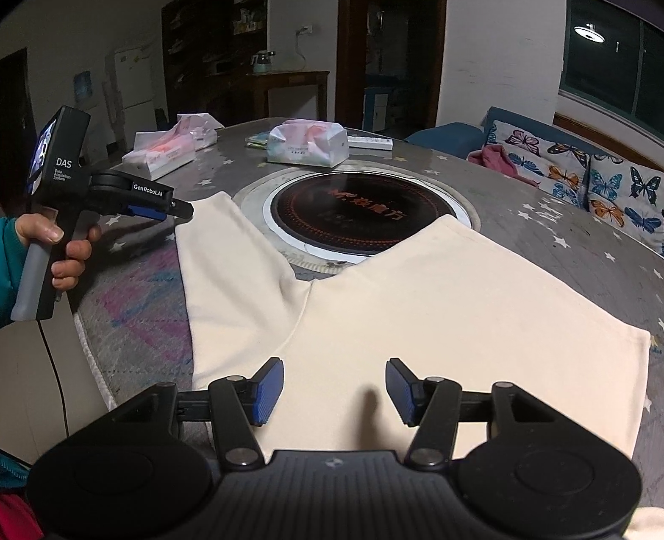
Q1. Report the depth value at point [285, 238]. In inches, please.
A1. 12.9

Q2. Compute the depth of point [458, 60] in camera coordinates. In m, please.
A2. 1.574

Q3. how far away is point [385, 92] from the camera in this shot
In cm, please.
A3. 305.5

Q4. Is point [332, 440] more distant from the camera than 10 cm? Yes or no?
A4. Yes

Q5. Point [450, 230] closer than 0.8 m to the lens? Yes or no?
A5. Yes

